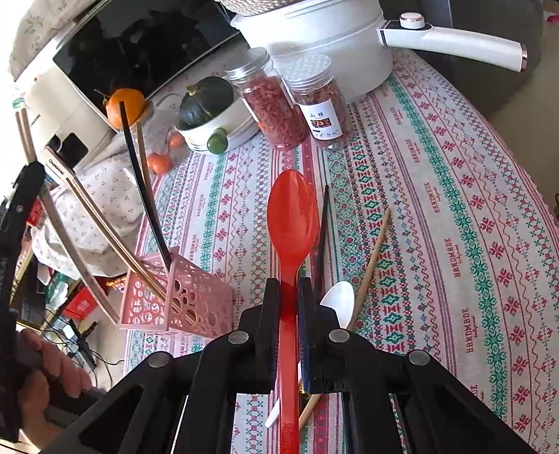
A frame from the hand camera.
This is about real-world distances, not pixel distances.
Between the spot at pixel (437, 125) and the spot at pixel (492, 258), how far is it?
~19.0 centimetres
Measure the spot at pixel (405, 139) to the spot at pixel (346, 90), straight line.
~11.4 centimetres
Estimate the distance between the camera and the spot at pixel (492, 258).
~18.2 centimetres
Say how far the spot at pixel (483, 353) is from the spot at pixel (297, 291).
~18.5 centimetres
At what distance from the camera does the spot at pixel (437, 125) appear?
~27.6 centimetres
